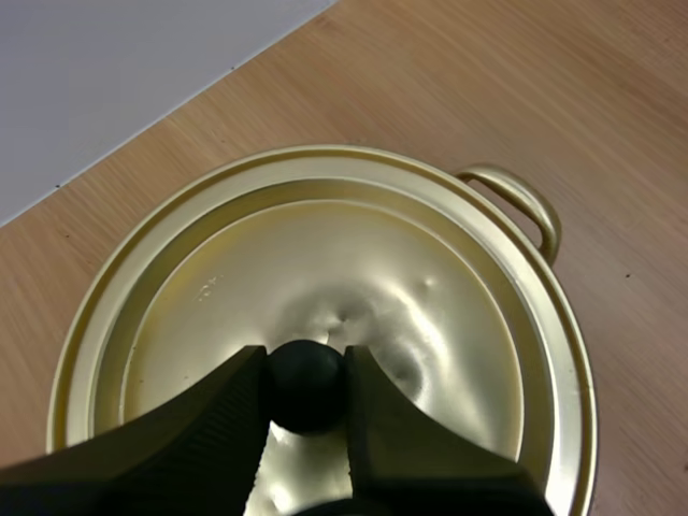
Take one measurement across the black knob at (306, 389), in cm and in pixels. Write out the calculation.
Physical size ≈ 2.6 cm
Opposite edges: (306, 340), (306, 433)
Size in pixels = 433 - 340 = 93 px
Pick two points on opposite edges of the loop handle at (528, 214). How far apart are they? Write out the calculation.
Physical size ≈ 4.0 cm
Opposite edges: (477, 166), (559, 243)
Size in pixels = sqrt((559 - 477)^2 + (243 - 166)^2) = 112 px
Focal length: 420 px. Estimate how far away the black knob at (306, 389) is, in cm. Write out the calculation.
Distance = focal length * physical size / size in pixels = 420 * 2.6 / 93 = 11.7 cm
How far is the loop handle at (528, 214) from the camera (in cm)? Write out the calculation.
Distance = focal length * physical size / size in pixels = 420 * 4.0 / 112 = 15.0 cm
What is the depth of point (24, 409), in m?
0.22
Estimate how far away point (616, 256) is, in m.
0.23
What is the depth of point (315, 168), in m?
0.15
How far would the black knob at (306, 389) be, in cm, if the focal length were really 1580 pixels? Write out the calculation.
Distance = focal length * physical size / size in pixels = 1580 * 2.6 / 93 = 44.2 cm
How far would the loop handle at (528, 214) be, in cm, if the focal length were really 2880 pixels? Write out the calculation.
Distance = focal length * physical size / size in pixels = 2880 * 4.0 / 112 = 102.9 cm
